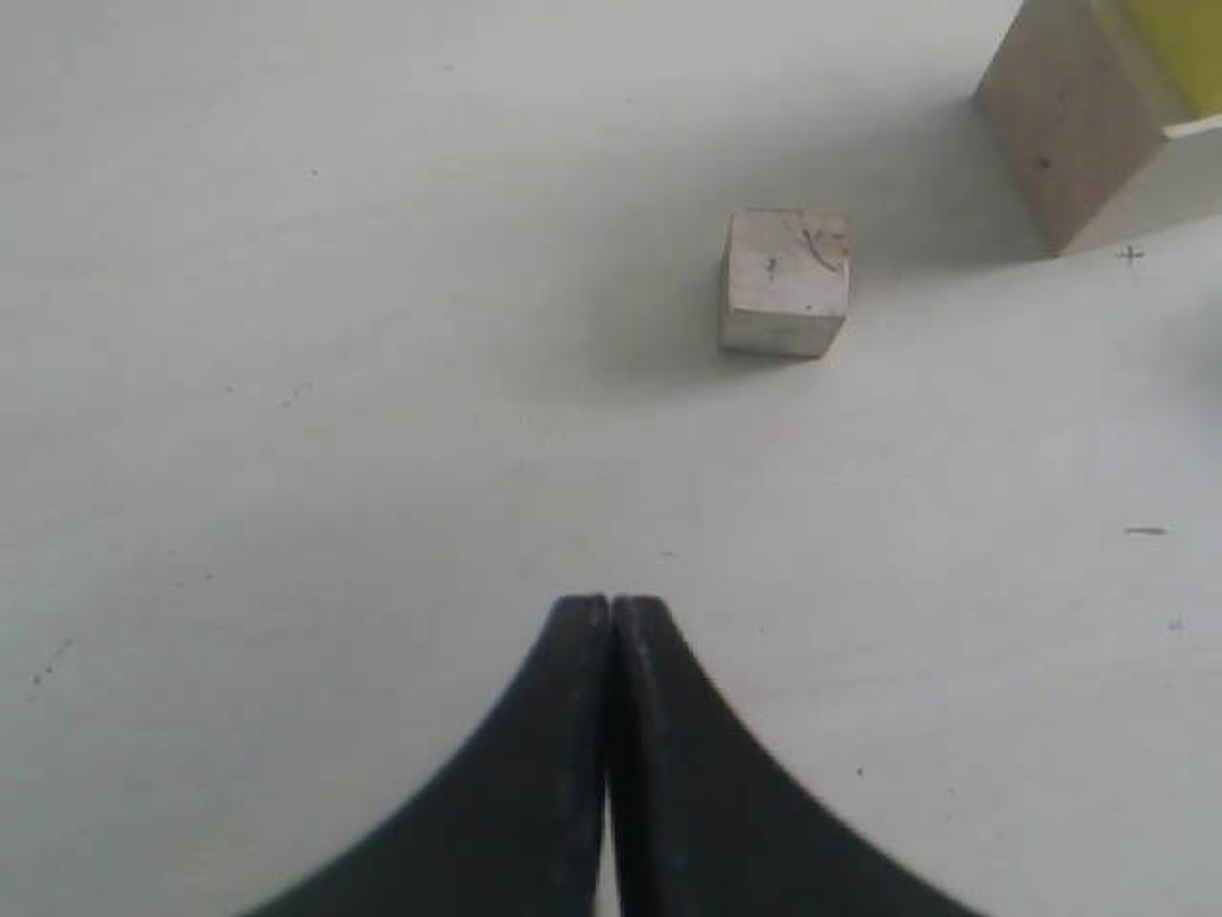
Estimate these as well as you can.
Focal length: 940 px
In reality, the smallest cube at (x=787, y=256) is 0.04m wide.
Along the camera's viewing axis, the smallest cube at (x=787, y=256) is 0.32m out.
